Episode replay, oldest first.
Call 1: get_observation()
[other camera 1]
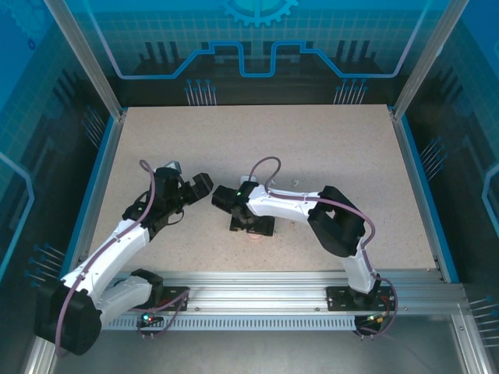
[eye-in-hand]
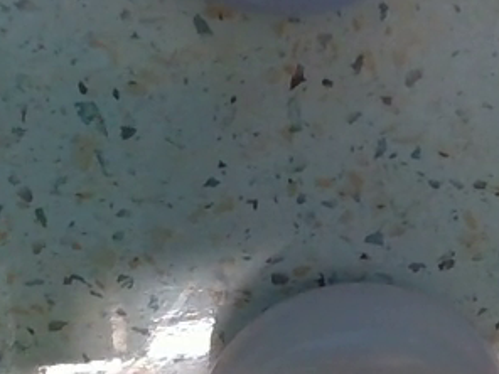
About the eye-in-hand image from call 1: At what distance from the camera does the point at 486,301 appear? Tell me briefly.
The depth of the point at 486,301 is 0.105 m.
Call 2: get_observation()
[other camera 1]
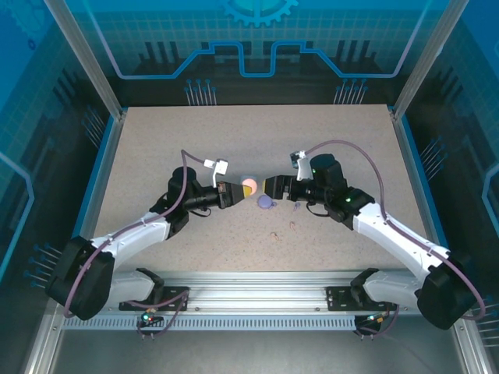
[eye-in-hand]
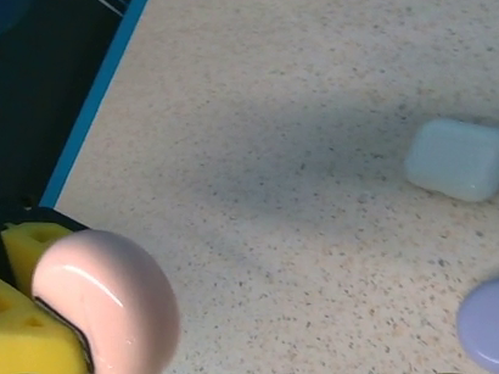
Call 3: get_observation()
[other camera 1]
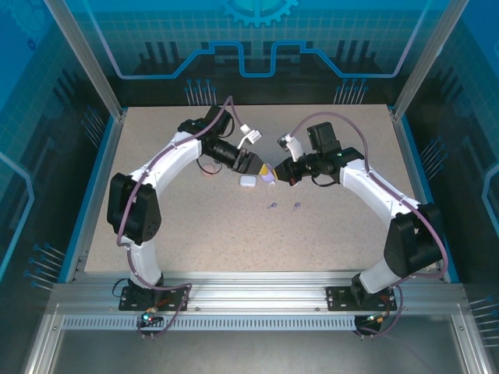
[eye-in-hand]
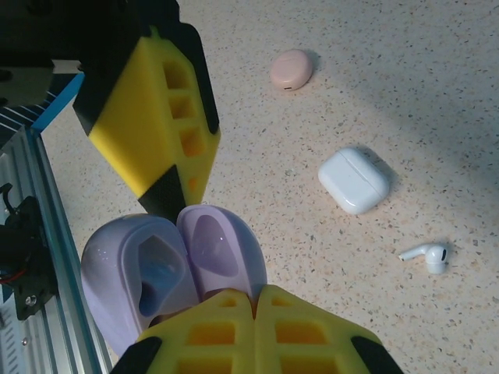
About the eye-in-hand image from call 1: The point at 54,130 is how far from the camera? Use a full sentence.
Along the camera's viewing axis, the point at 54,130 is 0.100 m out.
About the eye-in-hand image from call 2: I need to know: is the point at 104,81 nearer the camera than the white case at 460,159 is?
Nope
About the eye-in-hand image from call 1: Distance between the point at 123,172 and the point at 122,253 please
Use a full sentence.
A string stretched from the point at 123,172 to the point at 122,253 would measure 0.013 m.
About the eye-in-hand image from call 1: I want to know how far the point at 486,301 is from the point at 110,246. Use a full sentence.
As the crow flies, the point at 486,301 to the point at 110,246 is 0.061 m.
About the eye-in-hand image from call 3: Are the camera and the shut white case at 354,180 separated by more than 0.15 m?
Yep
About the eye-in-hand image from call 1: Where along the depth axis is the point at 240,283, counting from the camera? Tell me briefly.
The point at 240,283 is at a depth of 0.106 m.
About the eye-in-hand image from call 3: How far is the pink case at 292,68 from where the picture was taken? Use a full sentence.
Measured from the camera, the pink case at 292,68 is 0.336 m away.
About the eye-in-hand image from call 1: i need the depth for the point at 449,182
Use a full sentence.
By my estimate, the point at 449,182 is 0.100 m from the camera.
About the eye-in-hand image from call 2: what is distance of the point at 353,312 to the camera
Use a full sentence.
Measured from the camera, the point at 353,312 is 0.306 m away.
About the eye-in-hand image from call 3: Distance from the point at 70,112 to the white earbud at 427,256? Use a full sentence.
As the crow flies, the white earbud at 427,256 to the point at 70,112 is 0.608 m.
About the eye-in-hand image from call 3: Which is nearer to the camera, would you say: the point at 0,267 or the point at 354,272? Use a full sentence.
Measured from the camera, the closer of the point at 0,267 and the point at 354,272 is the point at 354,272.
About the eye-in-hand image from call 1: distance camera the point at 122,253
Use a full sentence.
The z-distance from the camera to the point at 122,253 is 0.105 m.
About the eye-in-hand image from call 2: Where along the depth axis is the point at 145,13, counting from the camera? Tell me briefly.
The point at 145,13 sits 0.681 m from the camera.
